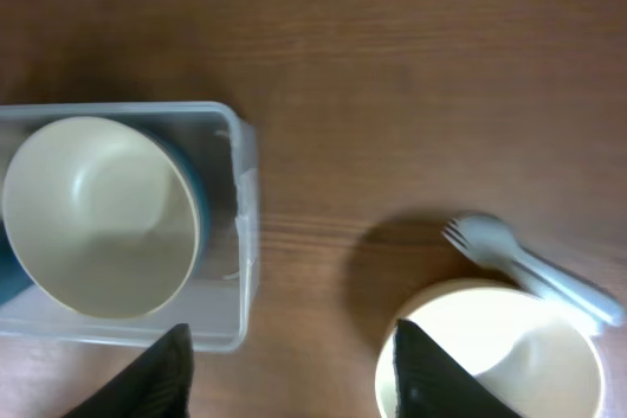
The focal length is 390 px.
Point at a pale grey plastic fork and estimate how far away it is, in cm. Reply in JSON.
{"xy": [535, 276], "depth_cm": 34.0}
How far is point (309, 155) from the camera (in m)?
0.354
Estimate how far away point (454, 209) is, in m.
0.341
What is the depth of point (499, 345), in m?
0.356
